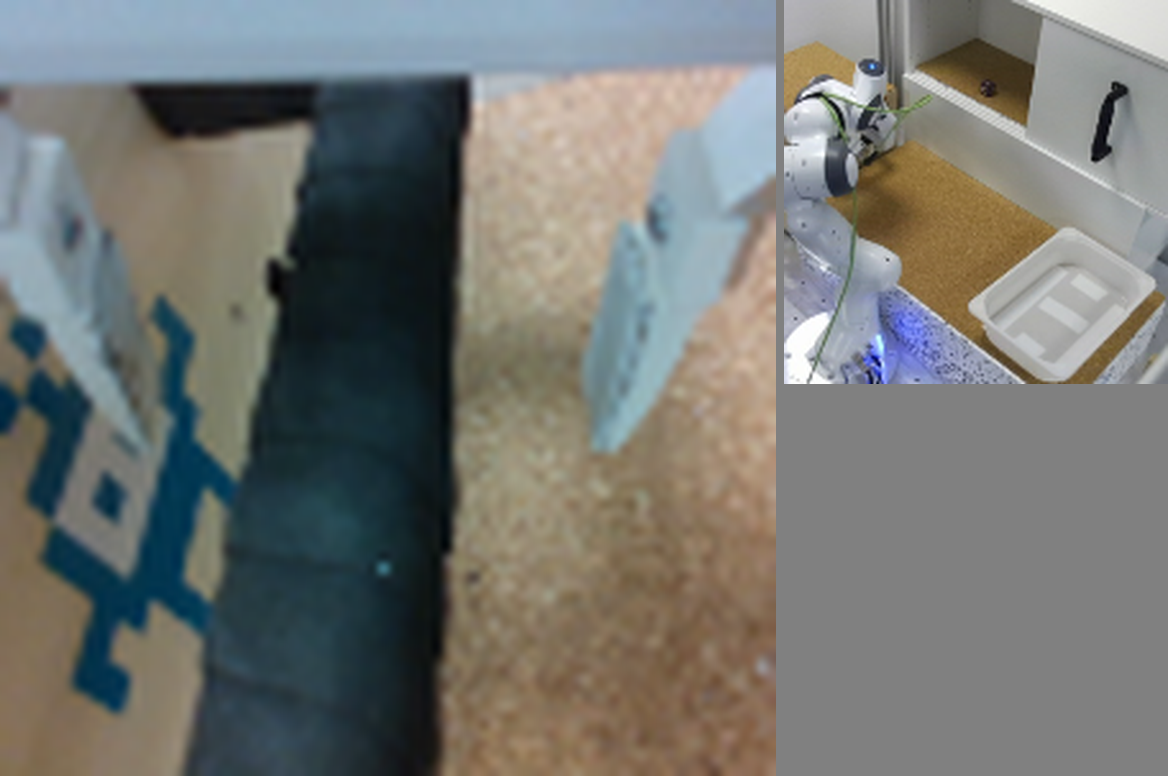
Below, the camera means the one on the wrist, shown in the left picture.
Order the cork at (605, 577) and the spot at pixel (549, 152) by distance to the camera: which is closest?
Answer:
Should be the cork at (605, 577).
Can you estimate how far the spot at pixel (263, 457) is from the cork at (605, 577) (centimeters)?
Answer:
Somewhere around 16 cm.
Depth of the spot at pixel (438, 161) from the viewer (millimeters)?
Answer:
Its depth is about 153 mm.
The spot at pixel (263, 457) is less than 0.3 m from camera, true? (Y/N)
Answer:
Y
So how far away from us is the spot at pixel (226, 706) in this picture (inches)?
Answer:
It's about 4 in away.
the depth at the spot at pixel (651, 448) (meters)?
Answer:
The camera is 0.28 m from the spot at pixel (651, 448).
